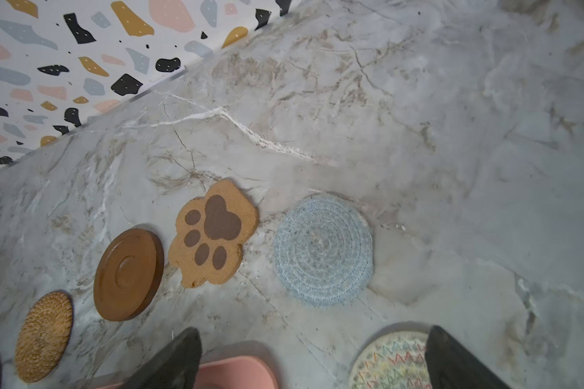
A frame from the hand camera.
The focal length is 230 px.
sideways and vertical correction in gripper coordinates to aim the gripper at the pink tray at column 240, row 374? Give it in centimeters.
7 cm to the left, then 15 cm down
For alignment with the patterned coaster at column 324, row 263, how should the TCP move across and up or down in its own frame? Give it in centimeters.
1 cm to the right, then 6 cm down
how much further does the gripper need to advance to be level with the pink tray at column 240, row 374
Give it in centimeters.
About 7 cm
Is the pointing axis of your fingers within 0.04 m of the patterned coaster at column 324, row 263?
No
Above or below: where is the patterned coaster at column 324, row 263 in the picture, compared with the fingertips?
Above
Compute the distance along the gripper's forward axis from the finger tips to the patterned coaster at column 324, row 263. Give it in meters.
About 0.12 m
